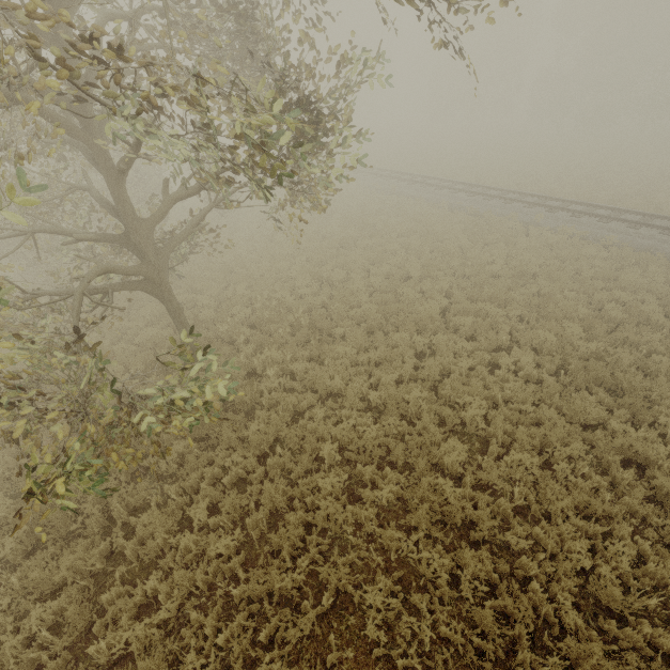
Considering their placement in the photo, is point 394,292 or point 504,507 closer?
point 504,507

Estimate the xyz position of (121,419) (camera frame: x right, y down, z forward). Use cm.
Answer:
(-321, 127, 516)

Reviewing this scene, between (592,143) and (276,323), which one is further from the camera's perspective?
(592,143)

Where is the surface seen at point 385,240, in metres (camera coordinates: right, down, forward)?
(2.44, -4.55, 16.53)

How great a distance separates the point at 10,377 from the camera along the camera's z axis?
4432mm

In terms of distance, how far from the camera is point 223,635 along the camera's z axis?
4998mm

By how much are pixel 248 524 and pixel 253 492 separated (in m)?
0.65

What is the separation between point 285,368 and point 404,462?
13.6 ft

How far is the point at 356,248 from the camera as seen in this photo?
16355 mm

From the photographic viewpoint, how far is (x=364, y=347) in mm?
10249

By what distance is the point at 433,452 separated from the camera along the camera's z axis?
23.8ft

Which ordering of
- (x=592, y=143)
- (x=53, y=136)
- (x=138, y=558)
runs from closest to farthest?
(x=53, y=136) < (x=138, y=558) < (x=592, y=143)

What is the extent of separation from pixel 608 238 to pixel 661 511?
41.7ft

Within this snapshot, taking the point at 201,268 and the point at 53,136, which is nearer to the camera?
the point at 53,136

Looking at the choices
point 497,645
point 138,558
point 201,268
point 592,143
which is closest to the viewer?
point 497,645

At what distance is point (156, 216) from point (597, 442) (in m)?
10.8

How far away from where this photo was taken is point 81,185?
328 inches

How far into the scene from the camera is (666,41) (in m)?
33.3

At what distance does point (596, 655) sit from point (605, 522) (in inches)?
94.8

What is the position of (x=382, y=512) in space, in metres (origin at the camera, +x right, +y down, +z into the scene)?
(0.91, 3.41, 6.54)

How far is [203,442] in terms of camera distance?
8004 millimetres

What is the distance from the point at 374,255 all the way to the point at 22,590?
45.8 feet
